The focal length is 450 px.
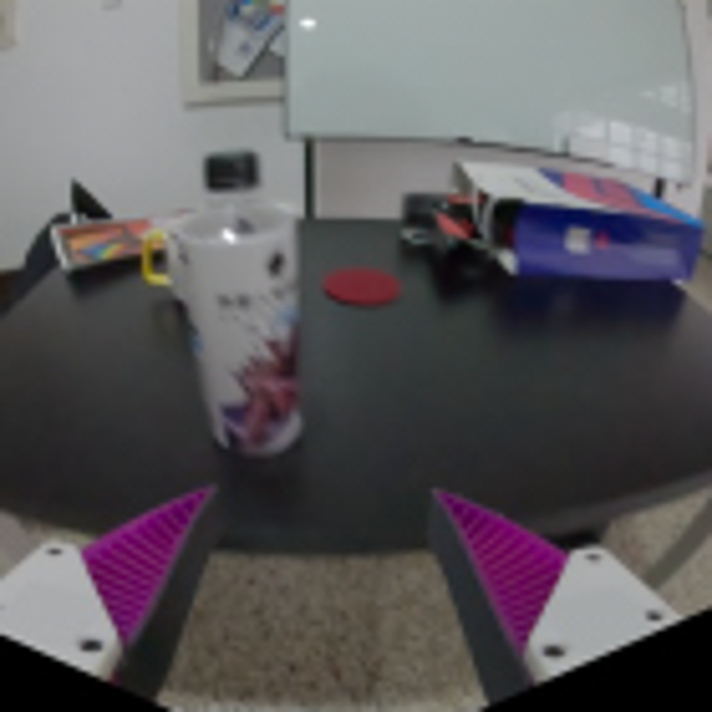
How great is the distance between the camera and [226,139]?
1287mm

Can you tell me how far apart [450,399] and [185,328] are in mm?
261

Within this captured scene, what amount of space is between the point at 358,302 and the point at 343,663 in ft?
2.67

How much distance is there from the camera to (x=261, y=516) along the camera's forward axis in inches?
9.76

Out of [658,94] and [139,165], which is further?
[139,165]

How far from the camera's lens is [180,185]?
4.440 feet

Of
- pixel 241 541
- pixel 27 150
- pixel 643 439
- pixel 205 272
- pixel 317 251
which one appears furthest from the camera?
pixel 27 150

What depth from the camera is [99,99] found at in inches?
44.91

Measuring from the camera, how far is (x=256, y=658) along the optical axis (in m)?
0.80

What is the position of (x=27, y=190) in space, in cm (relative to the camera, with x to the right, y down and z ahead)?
(-125.3, -62.0, 127.0)

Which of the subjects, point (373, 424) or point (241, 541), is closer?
point (241, 541)

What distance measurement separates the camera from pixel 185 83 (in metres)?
1.14

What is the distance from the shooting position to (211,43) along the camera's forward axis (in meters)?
1.08

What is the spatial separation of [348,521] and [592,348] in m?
0.32

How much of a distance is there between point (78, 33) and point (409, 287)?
1.50 meters

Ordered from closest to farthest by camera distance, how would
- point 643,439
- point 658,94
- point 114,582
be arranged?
point 114,582, point 643,439, point 658,94

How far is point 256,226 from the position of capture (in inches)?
8.75

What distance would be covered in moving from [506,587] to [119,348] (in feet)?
1.29

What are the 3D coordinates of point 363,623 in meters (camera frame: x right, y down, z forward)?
(0.028, 0.624, 0.903)

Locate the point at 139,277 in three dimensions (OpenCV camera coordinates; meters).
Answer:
(-0.277, -0.099, 0.518)

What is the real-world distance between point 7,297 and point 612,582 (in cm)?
140.9

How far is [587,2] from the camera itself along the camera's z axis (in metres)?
0.75

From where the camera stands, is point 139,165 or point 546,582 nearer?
point 546,582
